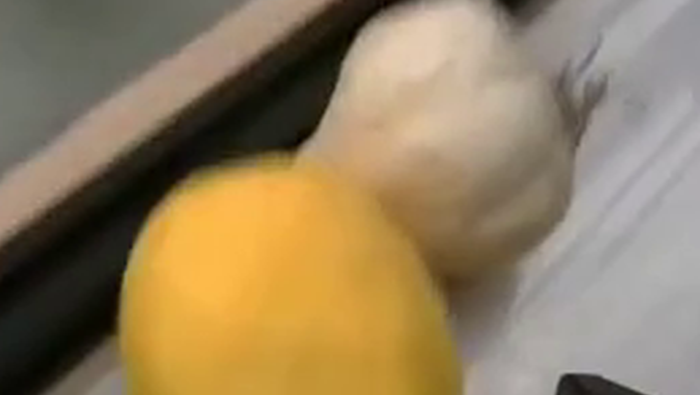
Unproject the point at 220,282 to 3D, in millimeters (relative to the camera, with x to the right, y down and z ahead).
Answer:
(-17, 11, 111)

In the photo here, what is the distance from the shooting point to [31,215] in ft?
0.493

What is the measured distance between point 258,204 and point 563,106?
54 millimetres

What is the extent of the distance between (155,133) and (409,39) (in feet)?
0.166

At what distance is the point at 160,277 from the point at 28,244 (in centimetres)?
4.7

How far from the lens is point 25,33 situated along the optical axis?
130.5cm

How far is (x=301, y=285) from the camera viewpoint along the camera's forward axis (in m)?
0.112

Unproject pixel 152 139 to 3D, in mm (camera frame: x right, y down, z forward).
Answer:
(-38, -11, 165)

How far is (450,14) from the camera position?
15.0 centimetres

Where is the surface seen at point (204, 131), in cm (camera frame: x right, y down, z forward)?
(-2.9, -1.3, 17.0)

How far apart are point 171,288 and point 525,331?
3.10 inches

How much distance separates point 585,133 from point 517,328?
51 millimetres

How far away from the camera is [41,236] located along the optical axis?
15.1 centimetres

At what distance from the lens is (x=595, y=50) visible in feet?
0.697

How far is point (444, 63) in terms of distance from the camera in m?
0.143

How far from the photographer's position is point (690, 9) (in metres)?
0.223

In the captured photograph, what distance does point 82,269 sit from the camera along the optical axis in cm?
15.0
